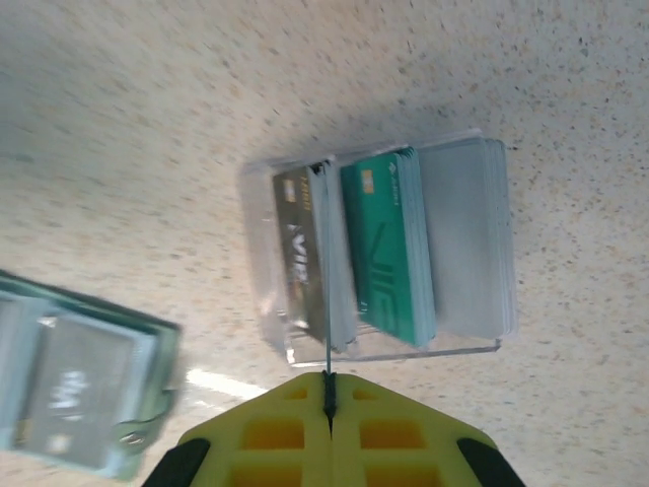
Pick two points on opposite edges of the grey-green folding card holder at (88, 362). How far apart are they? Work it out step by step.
Physical span: about 9.9 cm
Edge pixels: (54, 462), (97, 299)
Span in pixels = sqrt((97 - 54)^2 + (462 - 299)^2) = 169 px
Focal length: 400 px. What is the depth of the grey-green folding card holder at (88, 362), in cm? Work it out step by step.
Distance from the camera = focal length * physical span / span in pixels = 400 * 9.9 / 169 = 23.4 cm
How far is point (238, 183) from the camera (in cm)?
23.0
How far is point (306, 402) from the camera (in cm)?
7.6
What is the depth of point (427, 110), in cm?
23.2
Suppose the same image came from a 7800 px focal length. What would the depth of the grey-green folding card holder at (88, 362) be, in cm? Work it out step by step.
Distance from the camera = focal length * physical span / span in pixels = 7800 * 9.9 / 169 = 456.9 cm
